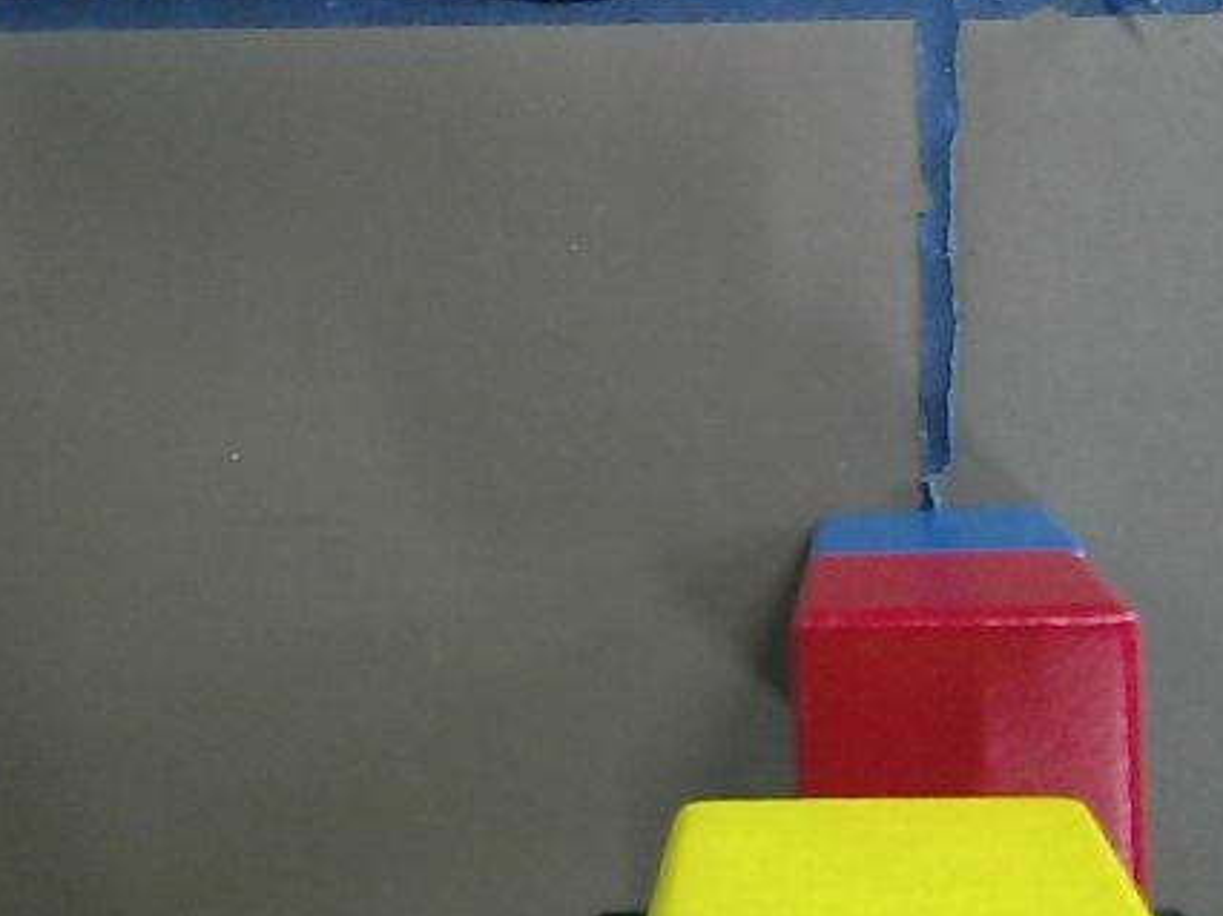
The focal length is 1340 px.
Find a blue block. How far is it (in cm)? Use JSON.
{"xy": [1003, 526], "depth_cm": 26.8}
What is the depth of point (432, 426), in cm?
29.5
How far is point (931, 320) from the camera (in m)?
0.292
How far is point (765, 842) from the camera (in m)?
0.153
